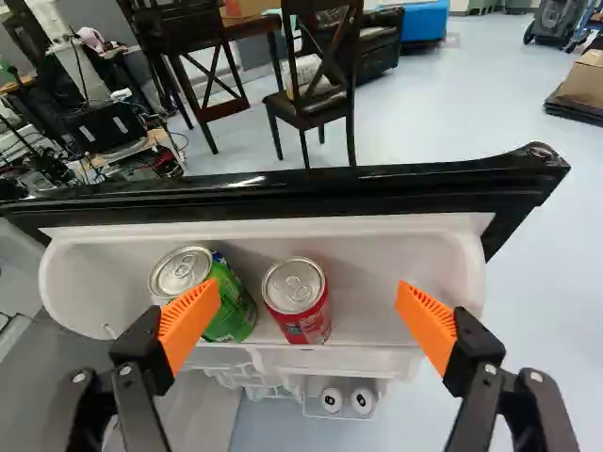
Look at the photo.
**Question:** What's nearer the camera in this picture, point <448, 124> or point <165, 383>?
**Answer:** point <165, 383>

**Question:** Tell me the distance between the camera and point <222, 420>. Give it in cm. A rough figure will do. Just the number.
**Answer:** 66

**Question:** Looking at this photo, what's the depth of point <73, 224>, in cm? A rough figure will do. Just the number.
**Answer:** 21

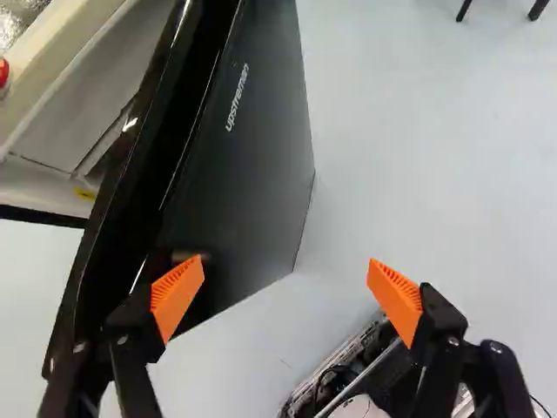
**Question:** What's nearer the camera in this picture, point <333, 195> or point <70, 384>?
**Answer:** point <70, 384>

**Question:** Tell me the distance between the camera and point <194, 393>. Give it in cm. A rough figure will do. Just the number.
**Answer:** 86

**Question:** Looking at this photo, what's the depth of point <486, 347>, in cm? A rough figure will do. Just the number.
**Answer:** 10

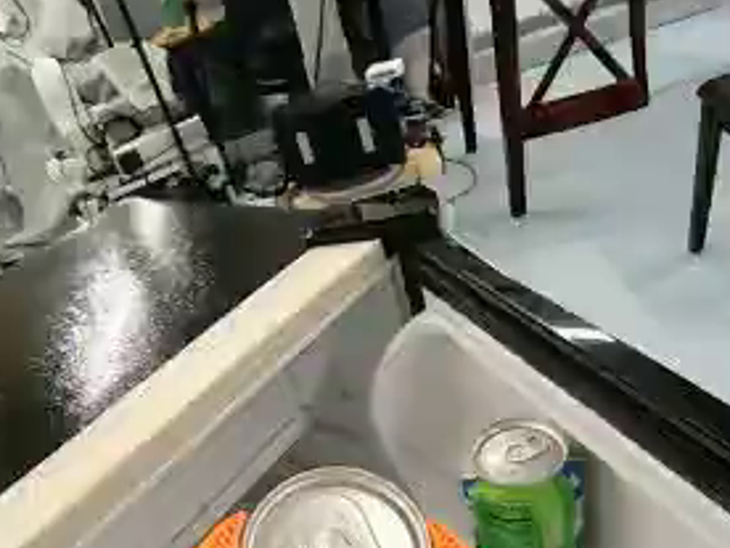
**Question:** What's nearer the camera in this picture, point <477, 197> or point <583, 80>?
**Answer:** point <477, 197>

**Question:** Tell me the distance between the camera and point <387, 6>. Give it in cm. A rough figure will do. Just the number.
**Answer:** 332

**Question:** Looking at this photo, what's the depth of point <125, 395>, in cm? A rough figure will do. Just the number.
**Answer:** 39

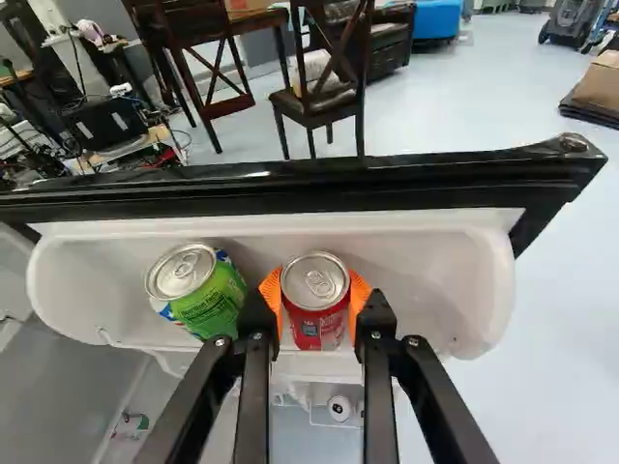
**Question:** What's nearer the camera in this picture, point <549, 73> or point <113, 147>?
**Answer:** point <113, 147>

**Question:** Tell me the distance between the camera and point <566, 55>. Give it in cm. A rough figure will do. Just the number.
**Answer:** 265

**Question:** Looking at this photo, what's the depth of point <310, 440>, in cm? A rough figure will do. Just the number.
**Answer:** 67

